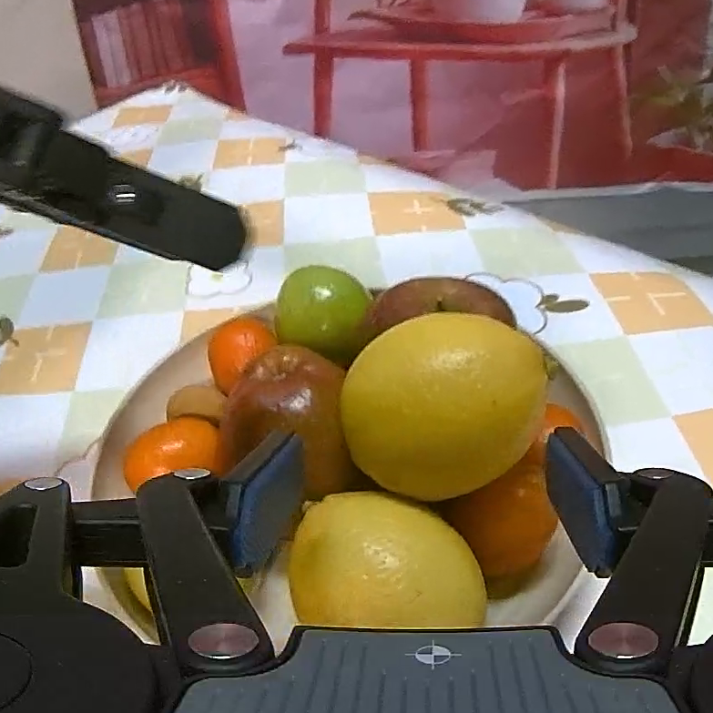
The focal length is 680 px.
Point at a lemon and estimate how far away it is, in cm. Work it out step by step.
Pixel: (443, 400)
Endpoints: (413, 497), (468, 315)
Span in pixels = sqrt((468 - 413)^2 + (497 - 315)^2) = 190 px
True span: about 5.6 cm
Distance = focal length * true span / span in pixels = 680 * 5.6 / 190 = 20.0 cm
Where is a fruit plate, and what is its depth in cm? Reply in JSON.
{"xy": [549, 585], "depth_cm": 20.4}
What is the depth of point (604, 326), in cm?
33.1
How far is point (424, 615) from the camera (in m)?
0.16
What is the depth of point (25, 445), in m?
0.27
